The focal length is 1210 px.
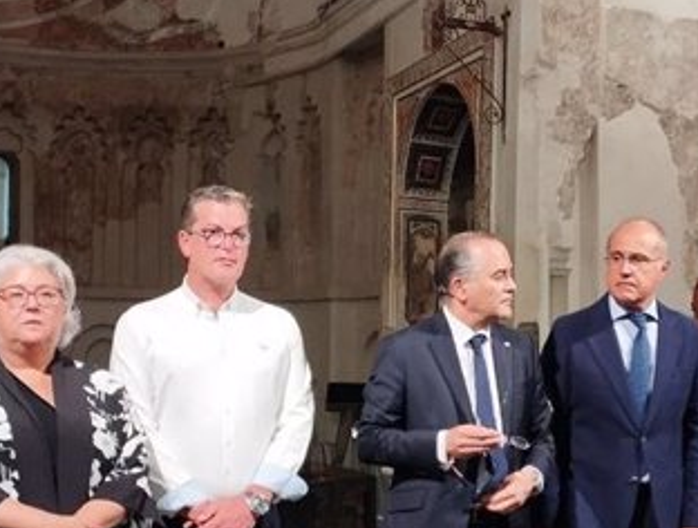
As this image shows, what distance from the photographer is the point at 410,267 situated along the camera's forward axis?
44.4 ft

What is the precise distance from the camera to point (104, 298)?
16949 millimetres

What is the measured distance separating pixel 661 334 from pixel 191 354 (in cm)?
145

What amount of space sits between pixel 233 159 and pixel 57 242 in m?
2.68

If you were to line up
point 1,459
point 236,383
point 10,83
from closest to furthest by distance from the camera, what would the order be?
point 1,459
point 236,383
point 10,83

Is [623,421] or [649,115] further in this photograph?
[649,115]

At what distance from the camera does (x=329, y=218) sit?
16.4 meters

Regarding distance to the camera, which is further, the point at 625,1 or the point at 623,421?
the point at 625,1

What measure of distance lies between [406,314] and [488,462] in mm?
10051

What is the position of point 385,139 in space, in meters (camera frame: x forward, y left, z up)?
(13.70, -0.43, 1.40)

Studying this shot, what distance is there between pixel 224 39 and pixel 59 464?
14765 millimetres

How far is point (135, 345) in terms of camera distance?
3.38 metres

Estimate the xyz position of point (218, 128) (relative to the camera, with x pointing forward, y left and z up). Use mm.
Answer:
(17221, 1819, 1889)

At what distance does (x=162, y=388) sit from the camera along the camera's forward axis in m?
3.38

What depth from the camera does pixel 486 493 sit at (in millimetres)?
3416

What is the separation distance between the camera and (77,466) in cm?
296

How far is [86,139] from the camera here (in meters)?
17.0

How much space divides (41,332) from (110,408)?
261 millimetres

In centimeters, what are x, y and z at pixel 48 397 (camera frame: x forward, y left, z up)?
(300, 73, -33)

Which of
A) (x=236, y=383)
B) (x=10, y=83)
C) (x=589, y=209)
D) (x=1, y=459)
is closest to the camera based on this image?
(x=1, y=459)

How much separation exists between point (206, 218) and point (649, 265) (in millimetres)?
1360

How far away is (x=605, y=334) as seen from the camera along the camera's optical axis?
12.3 ft

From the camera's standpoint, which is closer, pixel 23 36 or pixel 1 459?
pixel 1 459
